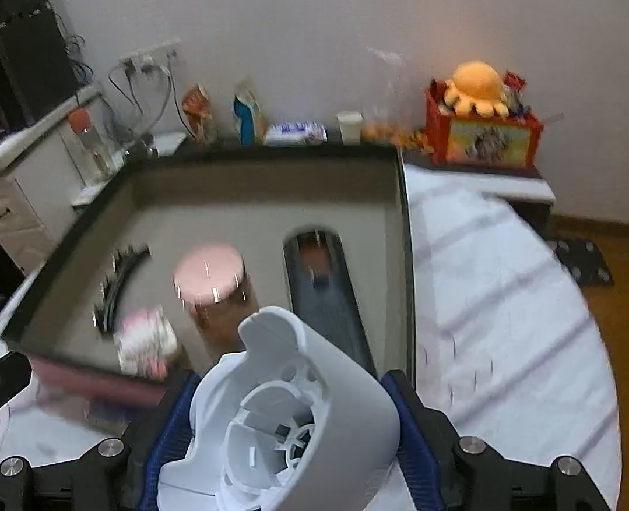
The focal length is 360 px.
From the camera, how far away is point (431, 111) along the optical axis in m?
0.974

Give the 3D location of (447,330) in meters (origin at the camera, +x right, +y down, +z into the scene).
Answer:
(0.090, 0.049, 0.228)

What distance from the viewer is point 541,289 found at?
24.2 centimetres

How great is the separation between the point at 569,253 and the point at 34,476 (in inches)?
62.62

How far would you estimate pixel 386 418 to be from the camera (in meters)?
0.080

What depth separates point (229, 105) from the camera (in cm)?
112.3

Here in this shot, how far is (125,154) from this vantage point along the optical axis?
1.096m

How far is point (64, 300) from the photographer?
25.5cm

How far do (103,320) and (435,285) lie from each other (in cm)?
26.0

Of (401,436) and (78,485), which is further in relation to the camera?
(401,436)

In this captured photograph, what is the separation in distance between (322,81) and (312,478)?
1.152 meters

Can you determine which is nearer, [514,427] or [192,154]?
[514,427]

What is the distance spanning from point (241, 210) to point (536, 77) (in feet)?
3.700

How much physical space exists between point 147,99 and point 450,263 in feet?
4.029

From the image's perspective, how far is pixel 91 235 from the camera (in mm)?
291

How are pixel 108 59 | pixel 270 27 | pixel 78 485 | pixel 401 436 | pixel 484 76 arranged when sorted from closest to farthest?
pixel 78 485 < pixel 401 436 < pixel 484 76 < pixel 270 27 < pixel 108 59

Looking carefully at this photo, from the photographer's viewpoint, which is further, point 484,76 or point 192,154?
point 484,76

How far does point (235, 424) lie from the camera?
8.1 cm

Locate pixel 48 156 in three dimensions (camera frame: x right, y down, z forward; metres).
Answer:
(-0.810, -0.330, 0.859)

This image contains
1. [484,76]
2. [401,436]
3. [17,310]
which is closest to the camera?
[401,436]

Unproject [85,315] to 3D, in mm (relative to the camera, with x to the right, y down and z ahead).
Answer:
(-197, 49, 262)

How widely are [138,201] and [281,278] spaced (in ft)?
0.671

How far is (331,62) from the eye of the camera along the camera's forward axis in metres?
1.000
